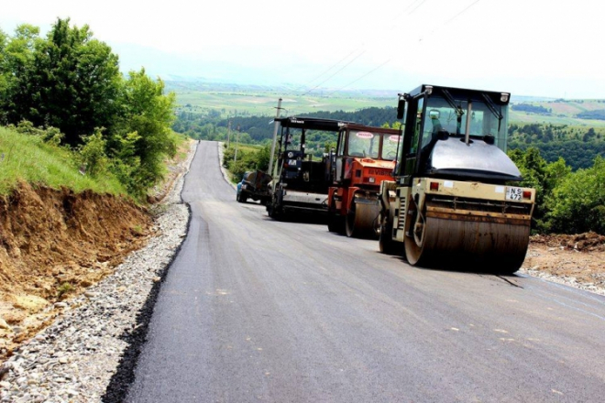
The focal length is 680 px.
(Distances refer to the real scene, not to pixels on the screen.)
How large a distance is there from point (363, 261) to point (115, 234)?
927cm

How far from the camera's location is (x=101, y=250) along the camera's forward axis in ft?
53.8

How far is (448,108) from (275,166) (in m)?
16.4

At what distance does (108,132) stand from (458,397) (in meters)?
34.5

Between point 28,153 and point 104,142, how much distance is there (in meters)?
8.93

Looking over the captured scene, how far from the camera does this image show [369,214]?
67.6 ft

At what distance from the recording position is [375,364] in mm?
5625

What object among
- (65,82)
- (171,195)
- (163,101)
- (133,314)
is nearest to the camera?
(133,314)

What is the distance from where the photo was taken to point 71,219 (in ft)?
53.9

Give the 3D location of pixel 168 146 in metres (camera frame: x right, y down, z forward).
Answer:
(-8.26, -3.41, 41.78)

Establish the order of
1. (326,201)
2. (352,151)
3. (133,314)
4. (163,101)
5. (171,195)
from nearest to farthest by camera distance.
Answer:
(133,314), (352,151), (326,201), (163,101), (171,195)

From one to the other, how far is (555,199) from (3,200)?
53.2 metres

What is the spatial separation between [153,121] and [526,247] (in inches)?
1239

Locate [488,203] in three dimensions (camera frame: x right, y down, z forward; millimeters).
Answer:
(3288, 41, 12031)

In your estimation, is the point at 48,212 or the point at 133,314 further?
the point at 48,212

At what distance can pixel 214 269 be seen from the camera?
434 inches

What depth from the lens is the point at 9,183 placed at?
12789 millimetres

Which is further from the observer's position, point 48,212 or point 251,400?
point 48,212

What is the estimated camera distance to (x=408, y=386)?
16.7 feet

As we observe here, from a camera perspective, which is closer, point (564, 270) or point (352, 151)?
point (564, 270)

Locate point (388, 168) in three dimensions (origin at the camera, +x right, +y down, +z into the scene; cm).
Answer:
(269, -102, 2131)

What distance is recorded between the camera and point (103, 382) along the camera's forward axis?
5086 millimetres

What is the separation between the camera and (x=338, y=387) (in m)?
5.00
